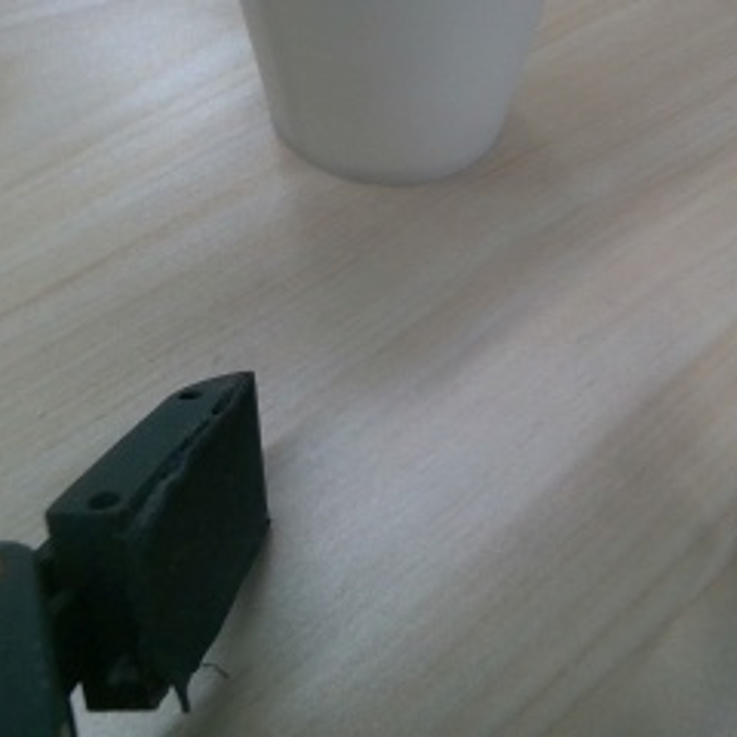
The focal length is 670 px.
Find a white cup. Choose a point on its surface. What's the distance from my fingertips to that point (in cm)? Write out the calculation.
Where the fingertips would meet: pixel (499, 413), depth ~ 11.4 cm
White cup: pixel (391, 72), depth ~ 12.2 cm
Forward = object depth - fingertip depth = 12.2 - 11.4 = 0.8 cm
Right of the fingertips ~ -1.9 cm
Down from the fingertips ~ -6.2 cm
Straight-line distance = sqrt(forward**2 + right**2 + down**2) = sqrt(0.8**2 + (-1.9)**2 + (-6.2)**2) = 6.5 cm
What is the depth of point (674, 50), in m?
0.18
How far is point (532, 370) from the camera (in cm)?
13.1
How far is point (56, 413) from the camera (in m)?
0.12
